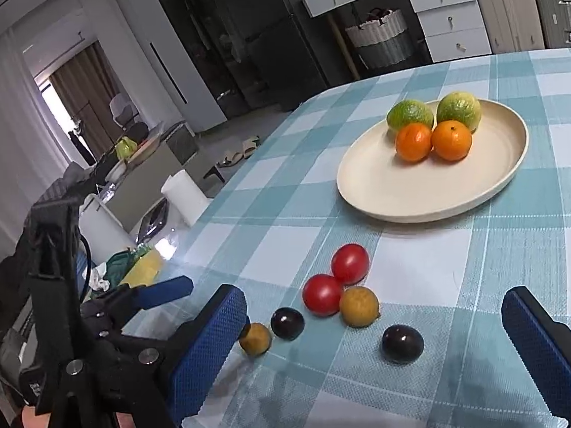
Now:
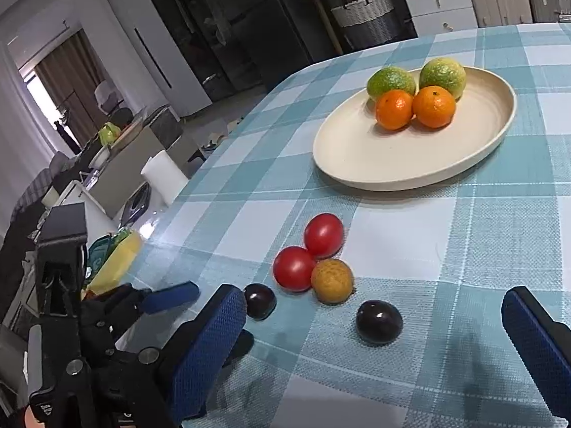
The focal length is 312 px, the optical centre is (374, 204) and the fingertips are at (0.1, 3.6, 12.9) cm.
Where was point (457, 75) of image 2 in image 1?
[473, 108]
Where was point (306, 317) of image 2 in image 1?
[333, 339]
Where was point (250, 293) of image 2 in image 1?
[280, 316]
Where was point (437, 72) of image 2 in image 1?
[454, 106]
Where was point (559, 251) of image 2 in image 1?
[565, 280]
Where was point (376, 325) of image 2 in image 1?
[400, 347]
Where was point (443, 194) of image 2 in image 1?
[460, 225]
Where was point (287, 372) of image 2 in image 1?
[315, 389]
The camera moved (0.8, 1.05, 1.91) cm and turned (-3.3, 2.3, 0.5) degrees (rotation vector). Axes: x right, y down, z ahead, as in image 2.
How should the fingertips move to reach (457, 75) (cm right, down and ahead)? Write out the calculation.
Same point in image 1: (473, 108)
Lens distortion: too large to triangulate
Depth ≈ 28.6 cm
Right of the camera ≈ 8.4 cm
Down from the camera ≈ -13.0 cm
From the fingertips = (right, down, depth) - fingertips = (8.4, -13.0, 28.6) - (0.1, 3.6, 12.9) = (8.3, -16.6, 15.7) cm
Would the fingertips close on that exact spot? no
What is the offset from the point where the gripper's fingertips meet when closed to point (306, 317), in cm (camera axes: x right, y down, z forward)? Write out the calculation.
Same point in image 1: (333, 339)
Lens distortion: too large to triangulate
Depth ≈ 19.6 cm
Right of the camera ≈ -4.6 cm
Down from the camera ≈ 7.6 cm
From the fingertips = (right, down, depth) - fingertips = (-4.6, 7.6, 19.6) - (0.1, 3.6, 12.9) = (-4.7, 4.0, 6.7) cm
Would the fingertips close on that exact spot? no
